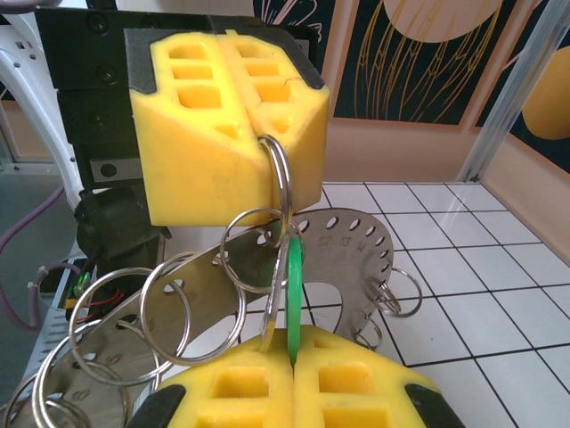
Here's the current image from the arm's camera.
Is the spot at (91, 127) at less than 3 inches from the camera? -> No.
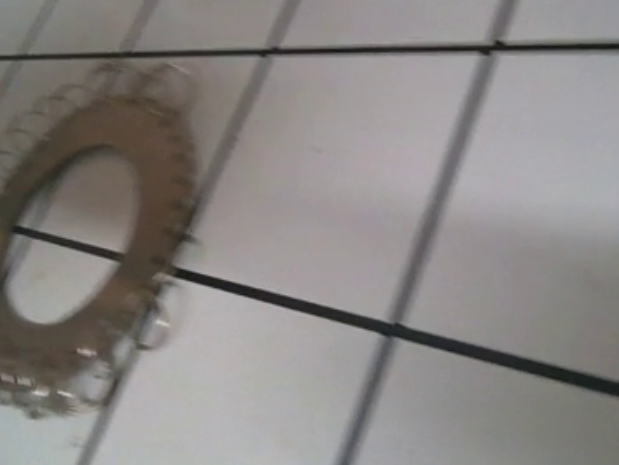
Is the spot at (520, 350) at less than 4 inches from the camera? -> No.
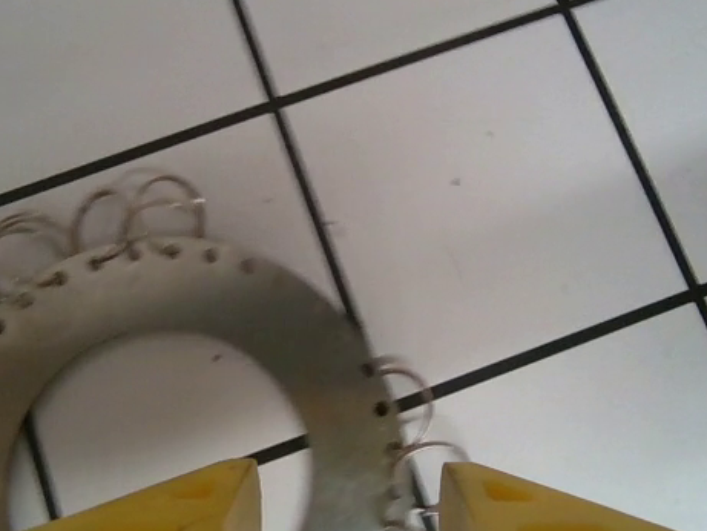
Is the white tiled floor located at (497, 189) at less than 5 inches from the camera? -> No.
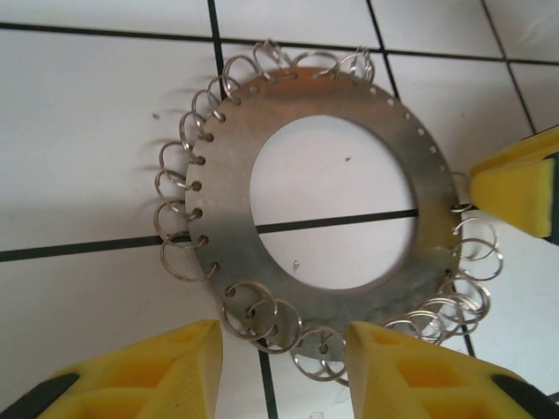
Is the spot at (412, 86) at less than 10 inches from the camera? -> Yes.
